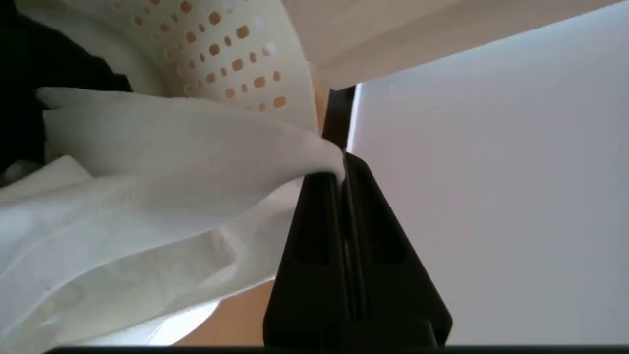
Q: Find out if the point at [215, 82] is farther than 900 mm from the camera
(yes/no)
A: no
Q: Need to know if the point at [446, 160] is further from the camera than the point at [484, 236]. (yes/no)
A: yes
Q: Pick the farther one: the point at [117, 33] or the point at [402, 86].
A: the point at [402, 86]
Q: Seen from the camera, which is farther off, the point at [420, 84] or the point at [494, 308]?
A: the point at [420, 84]
